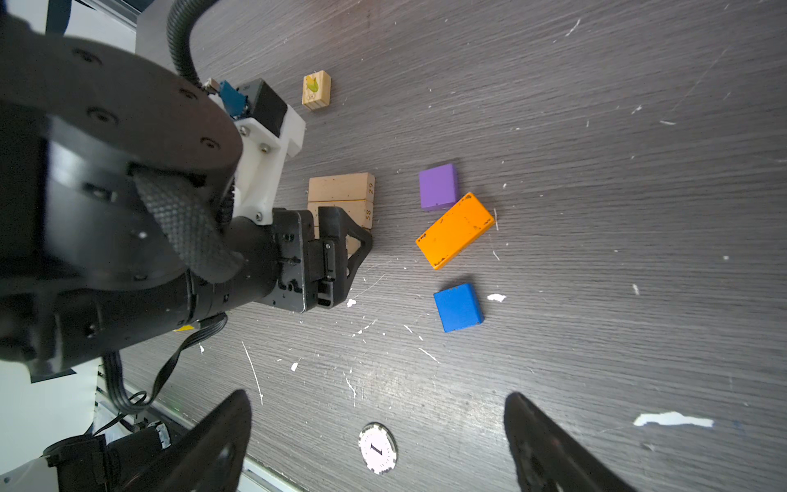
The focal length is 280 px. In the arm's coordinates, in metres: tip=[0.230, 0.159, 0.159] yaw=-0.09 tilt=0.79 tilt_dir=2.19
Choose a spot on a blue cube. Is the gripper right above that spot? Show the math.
Blue cube: at (457, 308)
Going straight down, the gripper lands at: (476, 332)
Gap right in the image: about -0.010 m
Gap up in the image: about 0.018 m
Image right, in the arm's axes = (cos(yaw), sin(yaw)) = (cos(-0.09), sin(-0.09)) = (0.996, -0.090)
Image up, in the arm's axes = (-sin(yaw), cos(yaw)) = (0.090, 0.996)
Move = gap right * image right + gap up * image up = -0.010 * (0.996, -0.090) + 0.018 * (0.090, 0.996) = (-0.008, 0.019) m
Goal = tip + move = (0.230, 0.159) + (-0.008, 0.019) = (0.222, 0.178) m
Length of the move = sqrt((-0.008)^2 + 0.019^2) = 0.021 m
Lined up (within 0.02 m)? 0.021 >= 0.02, so no
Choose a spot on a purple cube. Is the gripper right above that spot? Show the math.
Purple cube: at (438, 187)
Going straight down, the gripper lands at: (476, 332)
Gap right in the image: about -0.023 m
Gap up in the image: about 0.109 m
Image right, in the arm's axes = (cos(yaw), sin(yaw)) = (cos(-0.09), sin(-0.09)) = (0.996, -0.090)
Image up, in the arm's axes = (-sin(yaw), cos(yaw)) = (0.090, 0.996)
Move = gap right * image right + gap up * image up = -0.023 * (0.996, -0.090) + 0.109 * (0.090, 0.996) = (-0.013, 0.111) m
Goal = tip + move = (0.230, 0.159) + (-0.013, 0.111) = (0.217, 0.270) m
Length of the move = sqrt((-0.013)^2 + 0.111^2) = 0.112 m
Lined up (within 0.02 m)? 0.112 >= 0.02, so no
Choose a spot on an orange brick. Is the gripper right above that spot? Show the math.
Orange brick: at (454, 230)
Going straight down, the gripper lands at: (476, 332)
Gap right in the image: about -0.011 m
Gap up in the image: about 0.075 m
Image right, in the arm's axes = (cos(yaw), sin(yaw)) = (cos(-0.09), sin(-0.09)) = (0.996, -0.090)
Image up, in the arm's axes = (-sin(yaw), cos(yaw)) = (0.090, 0.996)
Move = gap right * image right + gap up * image up = -0.011 * (0.996, -0.090) + 0.075 * (0.090, 0.996) = (-0.004, 0.076) m
Goal = tip + move = (0.230, 0.159) + (-0.004, 0.076) = (0.226, 0.235) m
Length of the move = sqrt((-0.004)^2 + 0.076^2) = 0.076 m
Lined up (within 0.02 m)? 0.076 >= 0.02, so no
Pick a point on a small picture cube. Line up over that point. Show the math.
Small picture cube: at (316, 90)
Going straight down, the gripper lands at: (476, 332)
Gap right in the image: about -0.155 m
Gap up in the image: about 0.232 m
Image right, in the arm's axes = (cos(yaw), sin(yaw)) = (cos(-0.09), sin(-0.09)) = (0.996, -0.090)
Image up, in the arm's axes = (-sin(yaw), cos(yaw)) = (0.090, 0.996)
Move = gap right * image right + gap up * image up = -0.155 * (0.996, -0.090) + 0.232 * (0.090, 0.996) = (-0.133, 0.245) m
Goal = tip + move = (0.230, 0.159) + (-0.133, 0.245) = (0.097, 0.404) m
Length of the move = sqrt((-0.133)^2 + 0.245^2) = 0.279 m
Already lined up (within 0.02 m)? 0.279 >= 0.02, so no
